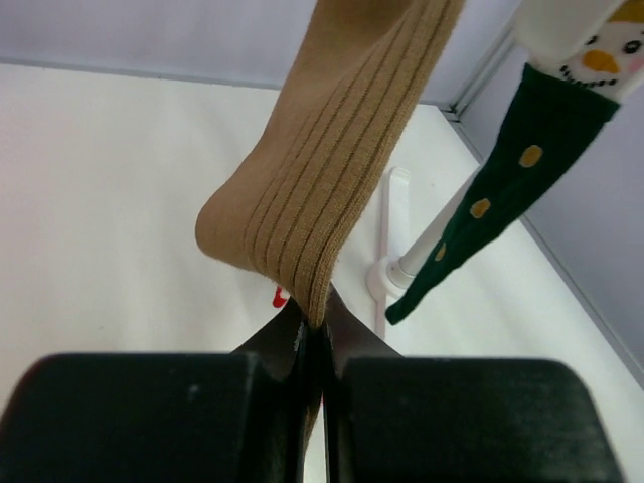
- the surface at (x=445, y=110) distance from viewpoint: 80.9 centimeters.
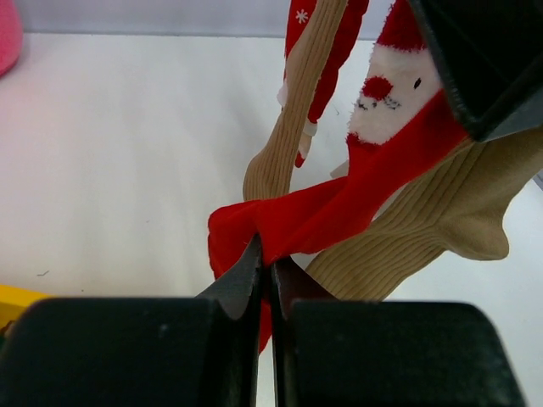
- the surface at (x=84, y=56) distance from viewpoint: 46.5 centimeters.
